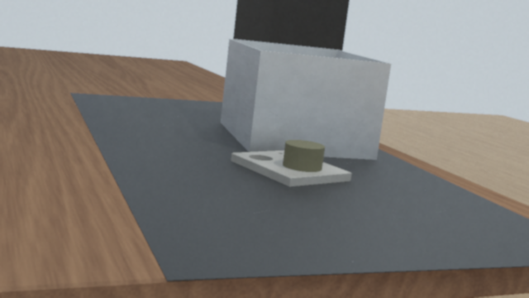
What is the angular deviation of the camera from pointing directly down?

78°

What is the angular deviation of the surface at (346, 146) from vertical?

0°

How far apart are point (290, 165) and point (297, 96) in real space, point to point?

12 cm

